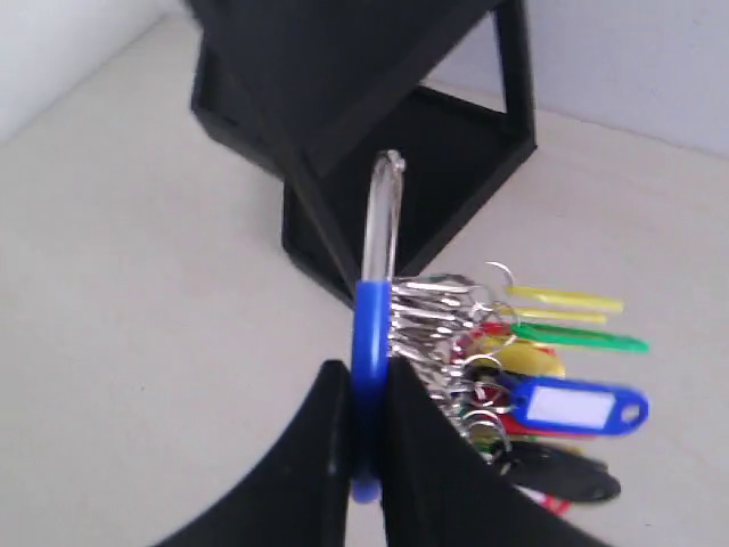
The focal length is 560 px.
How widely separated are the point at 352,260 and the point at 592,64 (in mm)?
248

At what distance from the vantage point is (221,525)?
0.062m

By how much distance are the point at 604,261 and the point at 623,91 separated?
0.138m

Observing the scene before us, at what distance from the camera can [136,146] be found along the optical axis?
68.4cm

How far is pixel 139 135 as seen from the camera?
697 millimetres

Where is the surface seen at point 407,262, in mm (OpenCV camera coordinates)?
(35, 11, 442)

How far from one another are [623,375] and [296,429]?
1.108 ft

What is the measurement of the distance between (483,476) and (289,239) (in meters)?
0.424

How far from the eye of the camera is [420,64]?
13.26 inches

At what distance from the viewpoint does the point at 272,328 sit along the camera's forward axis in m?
0.462

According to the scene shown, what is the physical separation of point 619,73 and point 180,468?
441 mm

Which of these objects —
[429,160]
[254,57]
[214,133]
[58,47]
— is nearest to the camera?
[254,57]

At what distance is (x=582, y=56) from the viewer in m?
0.447

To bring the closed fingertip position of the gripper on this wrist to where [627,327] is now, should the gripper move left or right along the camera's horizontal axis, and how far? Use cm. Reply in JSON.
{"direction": "right", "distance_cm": 18.1}

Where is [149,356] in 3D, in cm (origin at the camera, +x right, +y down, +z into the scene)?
(-18.0, 9.0, 47.6)

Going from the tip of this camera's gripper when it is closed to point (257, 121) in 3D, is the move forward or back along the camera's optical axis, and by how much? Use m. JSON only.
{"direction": "forward", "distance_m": 0.158}

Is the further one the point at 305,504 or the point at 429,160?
the point at 429,160

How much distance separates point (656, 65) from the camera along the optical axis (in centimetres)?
41.1

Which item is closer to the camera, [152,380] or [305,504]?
[305,504]

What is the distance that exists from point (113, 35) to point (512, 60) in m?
0.667

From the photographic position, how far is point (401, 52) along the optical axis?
330 mm

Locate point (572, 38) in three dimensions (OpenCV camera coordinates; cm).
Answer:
(16.3, -16.4, 44.1)

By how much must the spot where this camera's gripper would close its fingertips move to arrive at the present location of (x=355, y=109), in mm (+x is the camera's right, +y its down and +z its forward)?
(-3, -111, 198)

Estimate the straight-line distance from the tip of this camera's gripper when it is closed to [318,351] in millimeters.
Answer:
322

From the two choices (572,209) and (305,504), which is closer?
(305,504)

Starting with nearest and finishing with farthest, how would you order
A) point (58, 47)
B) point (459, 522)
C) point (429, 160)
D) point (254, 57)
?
point (459, 522) → point (254, 57) → point (429, 160) → point (58, 47)

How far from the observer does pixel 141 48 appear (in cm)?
84.7
